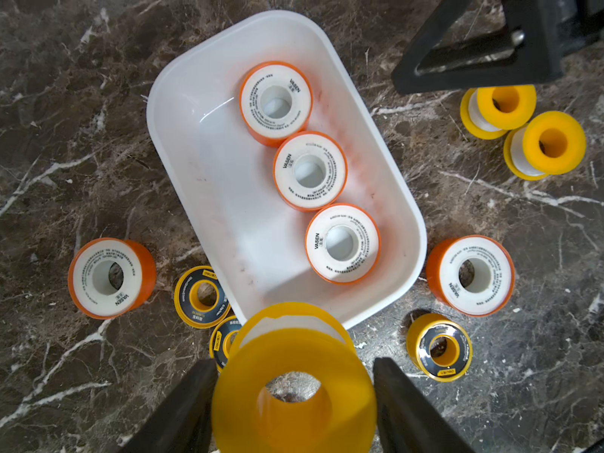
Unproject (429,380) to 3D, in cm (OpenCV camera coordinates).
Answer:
(12.8, 14.6, 26.2)

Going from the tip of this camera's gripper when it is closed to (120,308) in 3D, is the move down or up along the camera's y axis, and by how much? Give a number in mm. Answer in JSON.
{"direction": "down", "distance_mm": 23}

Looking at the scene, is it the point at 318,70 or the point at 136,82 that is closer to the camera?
the point at 318,70

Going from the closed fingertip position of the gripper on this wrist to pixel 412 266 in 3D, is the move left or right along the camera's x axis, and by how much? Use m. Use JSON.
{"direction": "right", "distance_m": 0.090}

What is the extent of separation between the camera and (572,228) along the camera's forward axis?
0.275m

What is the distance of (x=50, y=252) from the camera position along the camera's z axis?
0.841 feet

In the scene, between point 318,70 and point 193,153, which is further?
point 193,153

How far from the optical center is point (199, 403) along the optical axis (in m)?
0.078

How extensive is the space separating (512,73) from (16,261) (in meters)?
0.442

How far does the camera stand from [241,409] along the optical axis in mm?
85

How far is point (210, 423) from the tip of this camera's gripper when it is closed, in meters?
0.034

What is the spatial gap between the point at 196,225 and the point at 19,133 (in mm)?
249

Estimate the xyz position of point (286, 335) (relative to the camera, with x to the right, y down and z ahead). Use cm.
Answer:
(-0.5, 3.4, 8.5)

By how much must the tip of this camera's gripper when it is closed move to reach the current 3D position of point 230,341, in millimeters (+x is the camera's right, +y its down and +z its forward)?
(-66, 55, 150)

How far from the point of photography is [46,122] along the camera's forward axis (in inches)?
10.36

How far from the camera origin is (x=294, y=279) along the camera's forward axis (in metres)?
0.261

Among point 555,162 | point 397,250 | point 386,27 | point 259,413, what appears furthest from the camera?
point 386,27

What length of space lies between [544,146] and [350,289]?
0.779 ft

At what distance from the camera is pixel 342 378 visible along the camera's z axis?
8.7 centimetres

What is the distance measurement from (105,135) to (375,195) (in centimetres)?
28.7

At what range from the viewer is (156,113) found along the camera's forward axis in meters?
0.204

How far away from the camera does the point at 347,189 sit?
0.867 feet

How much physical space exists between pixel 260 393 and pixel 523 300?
0.989 ft

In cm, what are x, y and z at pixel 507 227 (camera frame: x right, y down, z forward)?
(21.3, 0.1, 27.3)

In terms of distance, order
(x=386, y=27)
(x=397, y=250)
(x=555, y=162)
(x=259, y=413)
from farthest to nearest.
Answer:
(x=386, y=27)
(x=555, y=162)
(x=397, y=250)
(x=259, y=413)

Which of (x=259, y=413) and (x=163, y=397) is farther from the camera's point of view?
(x=163, y=397)

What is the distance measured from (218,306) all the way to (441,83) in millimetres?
244
